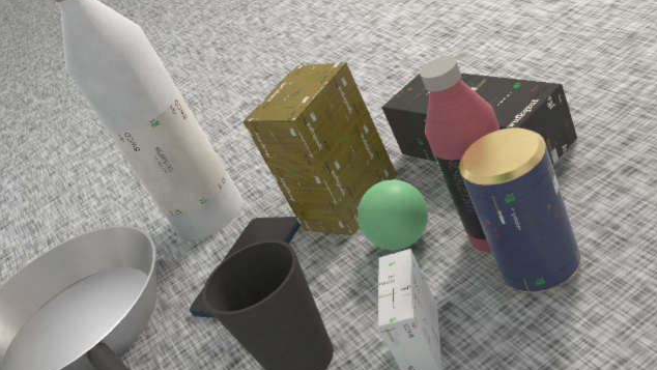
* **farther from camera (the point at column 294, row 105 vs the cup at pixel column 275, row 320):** The point at column 294, row 105.
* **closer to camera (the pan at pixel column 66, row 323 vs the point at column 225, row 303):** The point at column 225, row 303.
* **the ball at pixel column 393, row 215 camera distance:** 72.5 cm.
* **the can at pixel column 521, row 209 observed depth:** 59.9 cm.
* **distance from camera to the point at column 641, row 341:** 57.3 cm.
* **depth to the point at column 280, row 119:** 75.2 cm.
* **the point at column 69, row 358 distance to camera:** 84.0 cm.
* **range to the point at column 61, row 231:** 109.1 cm.
